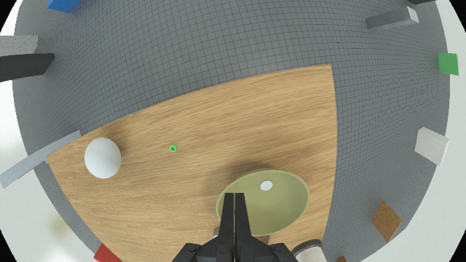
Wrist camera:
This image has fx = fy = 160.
The gripper must shift which way to line up with the point at (x=160, y=145), left or right?
Left.
Measured only along the gripper's pointing direction, how far away from the fingertips is the nut?
11.2 centimetres.
Forward distance along the approach axis, fingertips to the bowl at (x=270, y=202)?
11.1 centimetres.
Please estimate how far the coin lies ahead of the gripper tips along its pointing axis.
10.9 centimetres.
In gripper-forward terms, how far away is the ball from the tips?
6.3 centimetres.
